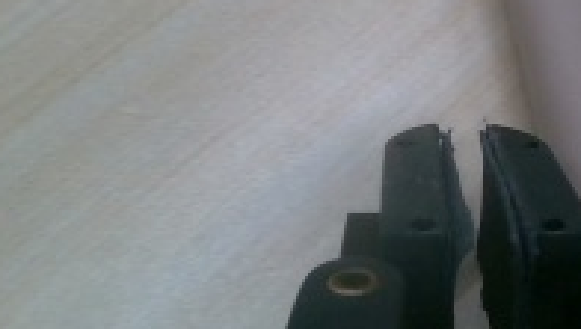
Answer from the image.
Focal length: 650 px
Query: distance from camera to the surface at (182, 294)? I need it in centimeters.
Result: Its depth is about 11.0 centimeters.
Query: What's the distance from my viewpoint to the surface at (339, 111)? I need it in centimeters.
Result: About 12.1 centimeters from the camera.
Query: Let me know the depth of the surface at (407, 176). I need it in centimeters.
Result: Maybe 8.4 centimeters.
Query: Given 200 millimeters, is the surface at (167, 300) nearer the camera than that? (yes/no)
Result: Yes
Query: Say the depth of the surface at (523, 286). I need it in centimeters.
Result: Somewhere near 7.1 centimeters.
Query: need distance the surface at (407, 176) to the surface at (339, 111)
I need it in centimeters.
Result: Close to 3.9 centimeters.
